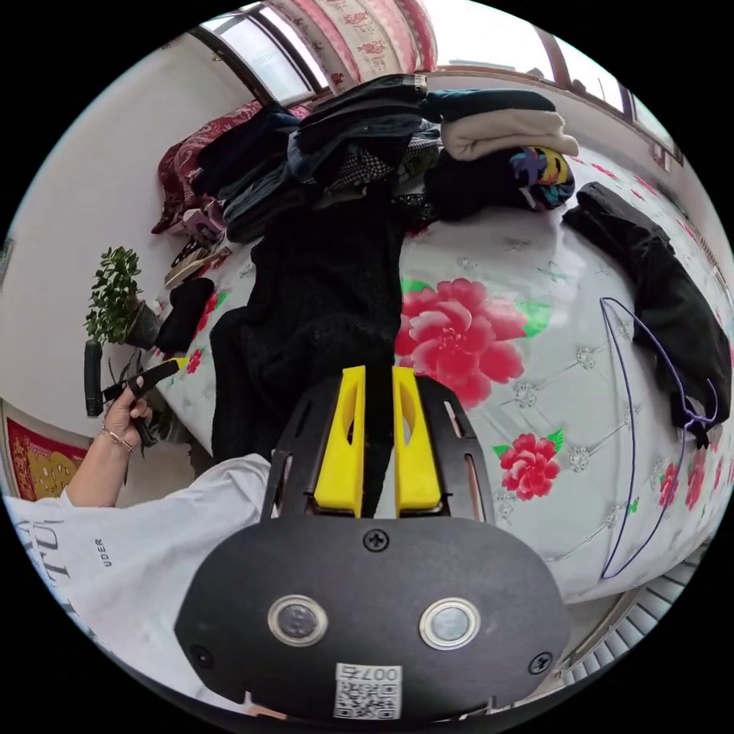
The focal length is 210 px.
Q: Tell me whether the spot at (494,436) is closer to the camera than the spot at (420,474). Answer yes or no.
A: No.
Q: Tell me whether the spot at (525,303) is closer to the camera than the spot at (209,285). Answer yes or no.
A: Yes.
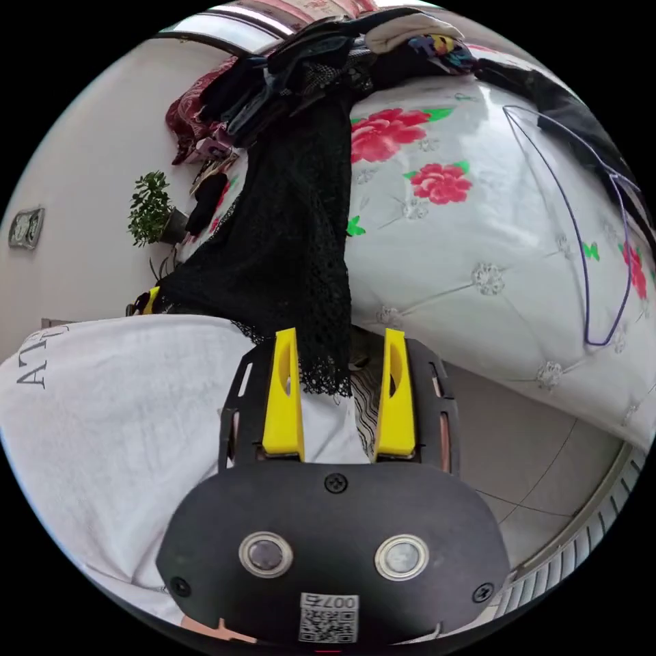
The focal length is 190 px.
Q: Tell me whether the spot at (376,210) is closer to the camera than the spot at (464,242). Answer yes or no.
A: No.
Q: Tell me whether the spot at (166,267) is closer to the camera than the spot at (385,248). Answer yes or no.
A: No.
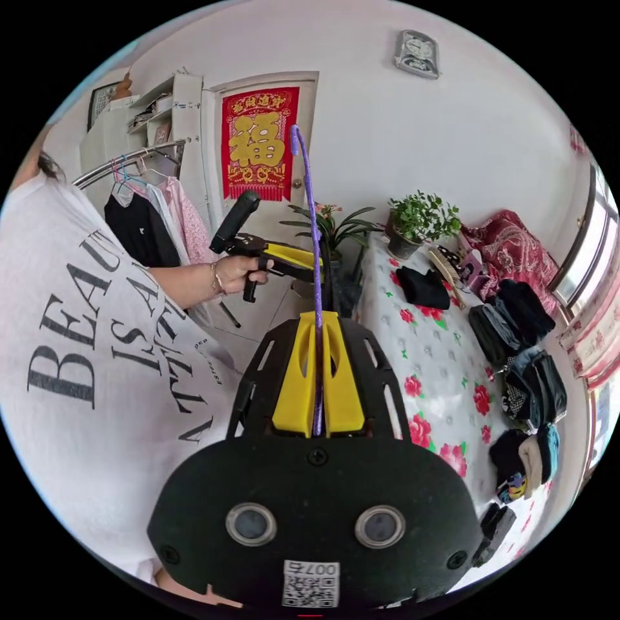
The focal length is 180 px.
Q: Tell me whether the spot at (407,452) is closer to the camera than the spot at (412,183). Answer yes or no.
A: Yes.
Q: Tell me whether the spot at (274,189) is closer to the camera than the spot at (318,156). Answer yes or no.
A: No.
